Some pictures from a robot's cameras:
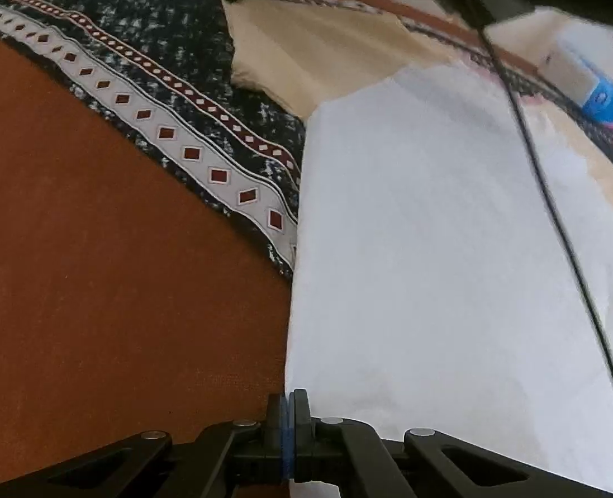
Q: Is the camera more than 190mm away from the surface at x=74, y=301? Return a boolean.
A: false
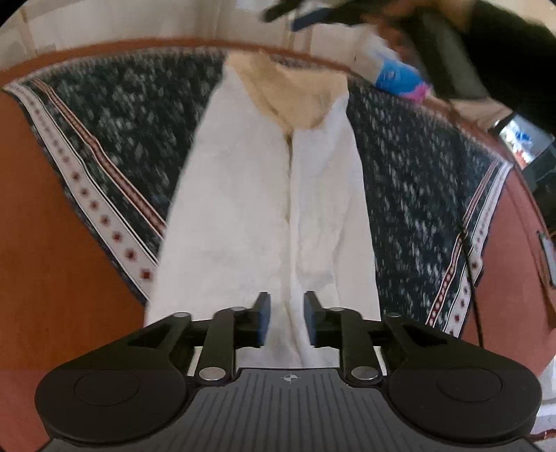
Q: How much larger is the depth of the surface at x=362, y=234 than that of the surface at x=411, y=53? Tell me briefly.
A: 97mm farther.
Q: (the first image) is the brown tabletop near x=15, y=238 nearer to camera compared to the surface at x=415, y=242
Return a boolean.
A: true
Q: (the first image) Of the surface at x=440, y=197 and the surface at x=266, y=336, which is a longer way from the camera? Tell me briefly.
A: The surface at x=440, y=197 is the more distant one.
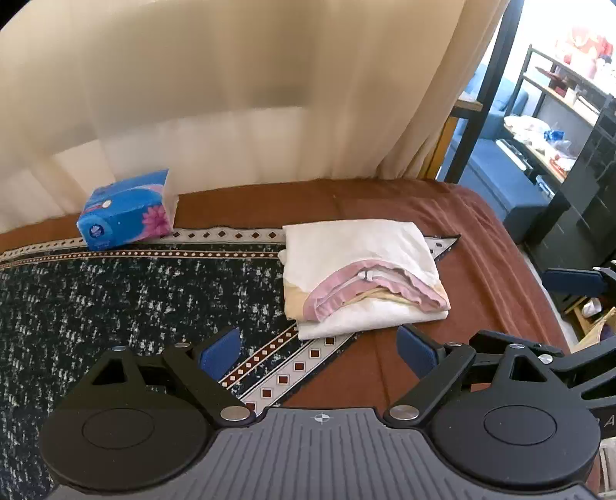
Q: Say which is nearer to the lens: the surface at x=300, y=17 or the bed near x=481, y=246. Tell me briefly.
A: The nearer one is the surface at x=300, y=17.
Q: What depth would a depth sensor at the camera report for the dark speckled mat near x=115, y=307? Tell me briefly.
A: Its depth is about 289mm.
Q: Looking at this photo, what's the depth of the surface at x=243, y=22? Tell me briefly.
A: That's 232mm.
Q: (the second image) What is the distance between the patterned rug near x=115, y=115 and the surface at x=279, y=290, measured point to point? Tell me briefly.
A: Best guess: 254mm.
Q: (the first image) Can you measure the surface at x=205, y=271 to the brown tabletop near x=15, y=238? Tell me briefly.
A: About 91mm.
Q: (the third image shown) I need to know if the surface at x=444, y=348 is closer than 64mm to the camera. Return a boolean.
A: false
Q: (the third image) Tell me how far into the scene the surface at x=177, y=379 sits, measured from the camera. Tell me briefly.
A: It's about 73mm away.
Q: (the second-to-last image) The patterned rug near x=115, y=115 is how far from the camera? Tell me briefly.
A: Around 218mm.
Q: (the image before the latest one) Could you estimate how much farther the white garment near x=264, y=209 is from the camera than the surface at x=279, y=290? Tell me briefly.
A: The white garment near x=264, y=209 sits 28mm further back.
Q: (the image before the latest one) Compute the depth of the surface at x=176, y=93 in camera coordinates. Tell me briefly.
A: The surface at x=176, y=93 sits about 256mm away.
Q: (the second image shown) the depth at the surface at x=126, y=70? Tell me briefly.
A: Depth: 258mm.
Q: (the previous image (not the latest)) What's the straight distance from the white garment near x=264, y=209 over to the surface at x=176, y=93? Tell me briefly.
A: The distance is about 192mm.
